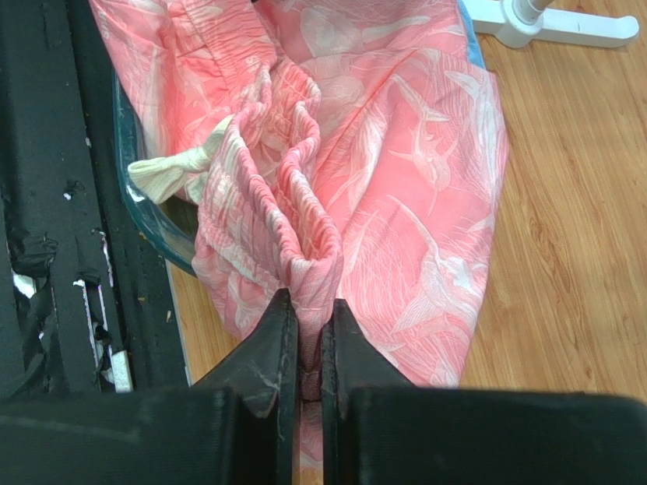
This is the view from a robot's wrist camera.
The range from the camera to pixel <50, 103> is 364 mm.
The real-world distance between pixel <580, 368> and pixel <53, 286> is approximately 468 mm.
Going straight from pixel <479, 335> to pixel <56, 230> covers 356 mm.
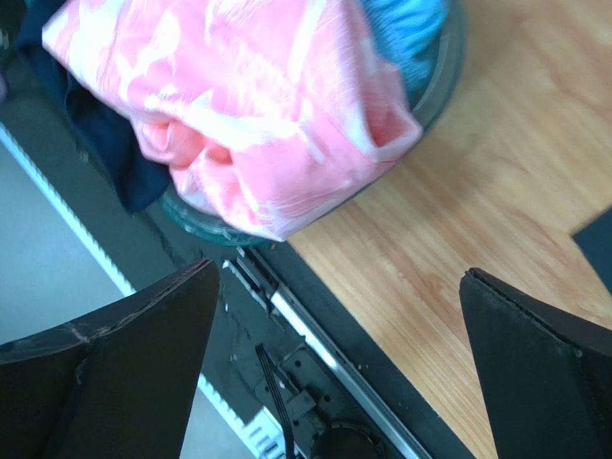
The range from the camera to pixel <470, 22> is 312 mm.
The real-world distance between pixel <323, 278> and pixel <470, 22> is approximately 244 mm.
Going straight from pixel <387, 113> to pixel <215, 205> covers 124 mm.
